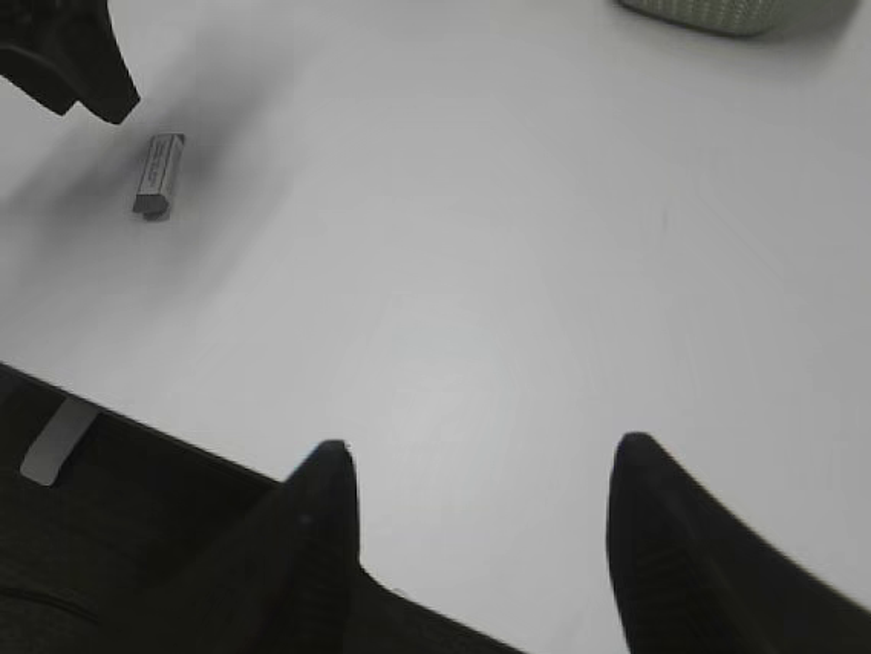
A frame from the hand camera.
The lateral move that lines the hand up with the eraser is eighteen centimetres to the left.
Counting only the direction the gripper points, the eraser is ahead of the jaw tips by thirty-three centimetres.
